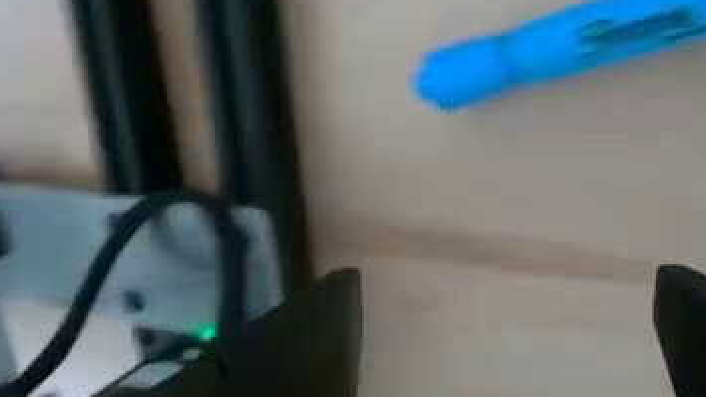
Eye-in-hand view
1. Between pixel column 44, row 78 and pixel column 545, row 374, which is at greater depth?
pixel column 44, row 78
2. How far is pixel column 460, row 22 from me, looking through this camera (mm)? Spell it out.
one hundred eighty-four millimetres
3. Tell me how far into the scene pixel column 689, row 102 sits, measured from the camera. (in mm) Spell it out.
one hundred fifty-seven millimetres
4. Depth estimate for pixel column 126, row 124, please. (in mm) Spell it out.
two hundred forty-six millimetres
5. Could you estimate how far pixel column 56, row 18 is from the camera (mm)? Spell it out.
two hundred fifty-eight millimetres
